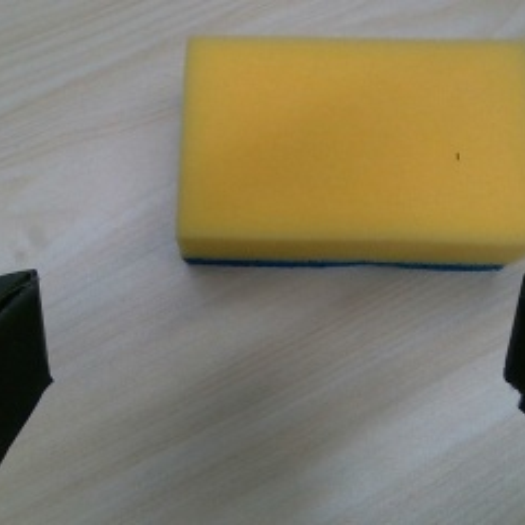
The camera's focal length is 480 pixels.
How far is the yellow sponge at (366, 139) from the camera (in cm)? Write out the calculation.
Actual span ≈ 7.1 cm
Edges: (365, 260), (368, 39)
Apparent span = √((368 − 365)² + (260 − 39)²) = 221 px
Distance = focal length × actual span / apparent span = 480 × 7.1 / 221 = 15.4 cm
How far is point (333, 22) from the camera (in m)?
0.194
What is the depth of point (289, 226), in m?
0.137
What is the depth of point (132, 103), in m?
0.187
